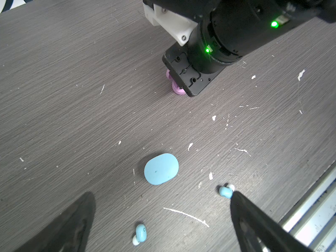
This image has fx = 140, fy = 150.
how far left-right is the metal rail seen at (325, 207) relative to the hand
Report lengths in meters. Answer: Should be 0.284 meters to the right.
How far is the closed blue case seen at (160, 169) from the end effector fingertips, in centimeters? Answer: About 13.5 centimeters from the closed blue case seen at (160, 169).
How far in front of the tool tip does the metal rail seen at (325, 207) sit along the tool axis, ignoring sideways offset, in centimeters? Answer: 9.0 centimeters more.
